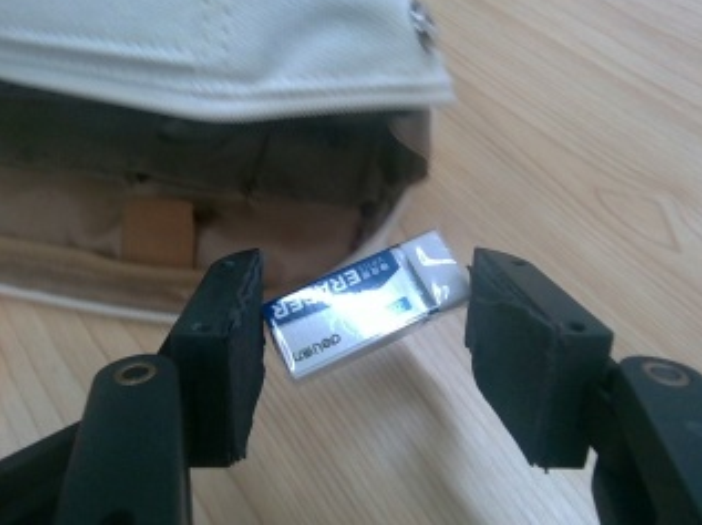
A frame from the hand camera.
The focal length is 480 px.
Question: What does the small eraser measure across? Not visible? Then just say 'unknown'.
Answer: approx. 1.5 cm

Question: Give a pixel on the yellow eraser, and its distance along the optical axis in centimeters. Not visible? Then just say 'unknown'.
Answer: unknown

